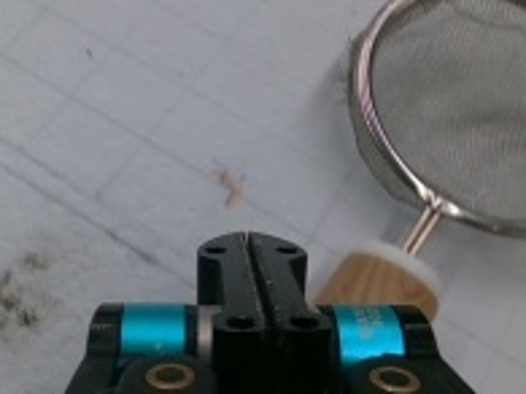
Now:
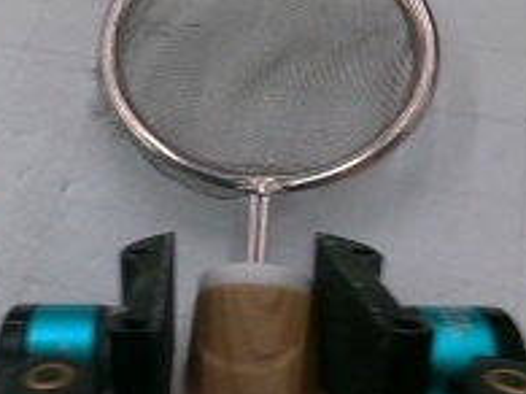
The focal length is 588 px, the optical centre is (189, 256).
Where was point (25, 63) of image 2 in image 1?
out of view
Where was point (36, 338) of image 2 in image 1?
on the gripper
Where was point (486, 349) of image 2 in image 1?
on the gripper
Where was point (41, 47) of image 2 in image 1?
out of view
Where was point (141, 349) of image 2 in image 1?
on the gripper
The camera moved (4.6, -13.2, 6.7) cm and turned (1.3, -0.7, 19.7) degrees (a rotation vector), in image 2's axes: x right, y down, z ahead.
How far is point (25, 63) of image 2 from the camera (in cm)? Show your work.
In image 1: out of view, so can't triangulate
Depth ≈ 14.7 cm
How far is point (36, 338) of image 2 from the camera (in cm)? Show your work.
In image 1: it moves with the camera, so can't triangulate
Depth ≈ 7.8 cm
